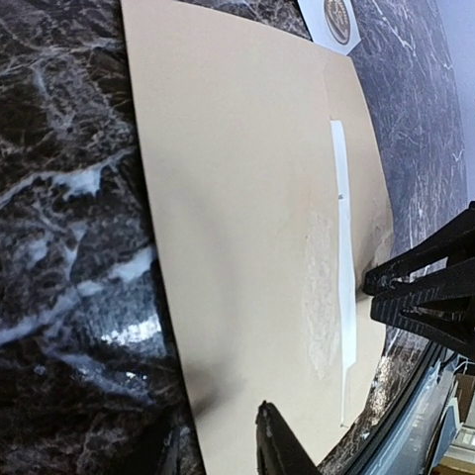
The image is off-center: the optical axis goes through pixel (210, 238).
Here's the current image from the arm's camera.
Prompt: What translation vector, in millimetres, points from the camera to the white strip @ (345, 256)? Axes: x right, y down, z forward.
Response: (66, 9, 159)

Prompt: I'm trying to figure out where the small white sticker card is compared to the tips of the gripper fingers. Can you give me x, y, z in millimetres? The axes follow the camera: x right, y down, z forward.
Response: (61, -169, 54)

